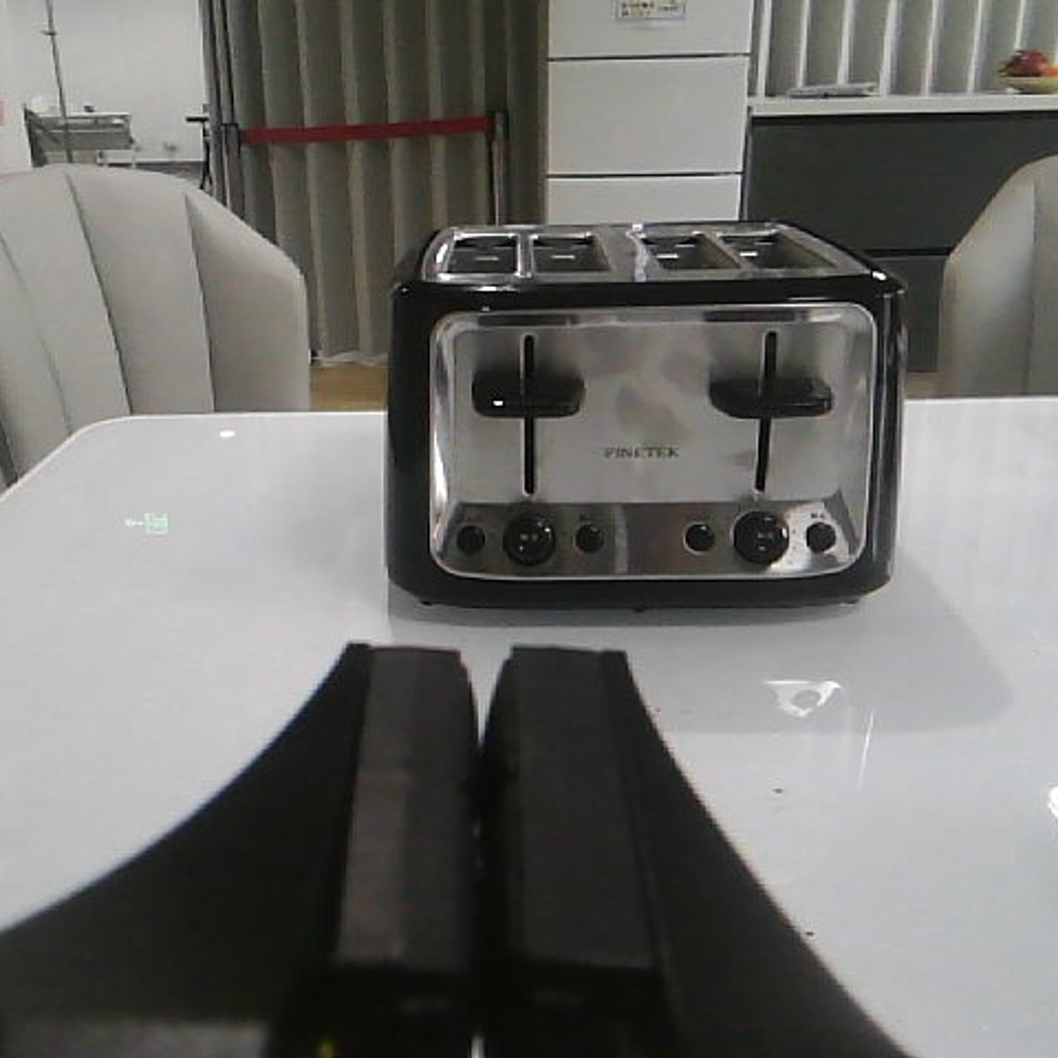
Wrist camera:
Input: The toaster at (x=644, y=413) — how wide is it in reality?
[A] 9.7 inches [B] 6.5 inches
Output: A
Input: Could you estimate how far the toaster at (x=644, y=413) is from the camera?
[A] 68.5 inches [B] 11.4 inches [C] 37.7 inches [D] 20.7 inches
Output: D
